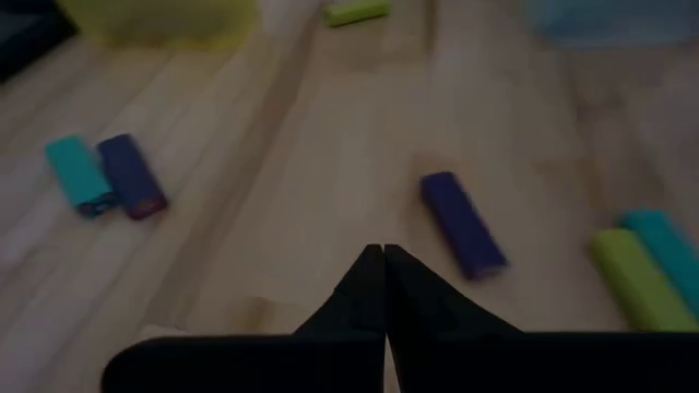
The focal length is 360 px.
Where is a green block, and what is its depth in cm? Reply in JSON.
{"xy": [649, 299], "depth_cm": 18.8}
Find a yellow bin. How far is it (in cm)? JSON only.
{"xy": [164, 23], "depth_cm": 34.8}
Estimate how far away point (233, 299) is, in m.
0.20
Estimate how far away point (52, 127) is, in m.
0.29
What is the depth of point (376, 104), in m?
0.32
